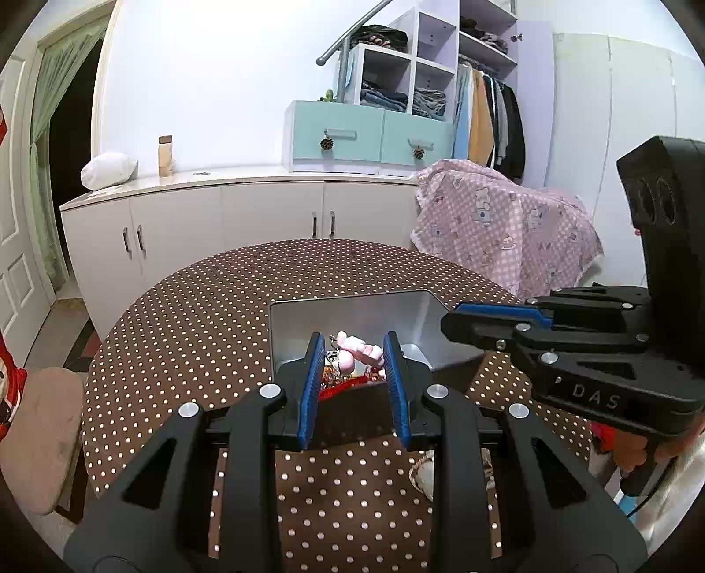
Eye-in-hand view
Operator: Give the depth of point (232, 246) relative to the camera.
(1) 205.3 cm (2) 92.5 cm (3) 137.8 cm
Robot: (2)
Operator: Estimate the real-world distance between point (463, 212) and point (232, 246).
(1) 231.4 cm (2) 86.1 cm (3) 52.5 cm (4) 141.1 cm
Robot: (2)
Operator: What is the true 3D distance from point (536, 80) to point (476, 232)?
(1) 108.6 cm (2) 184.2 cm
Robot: (1)
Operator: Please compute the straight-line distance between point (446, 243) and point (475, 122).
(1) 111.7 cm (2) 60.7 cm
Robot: (2)
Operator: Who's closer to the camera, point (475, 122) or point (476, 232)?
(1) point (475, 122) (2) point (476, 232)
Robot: (2)
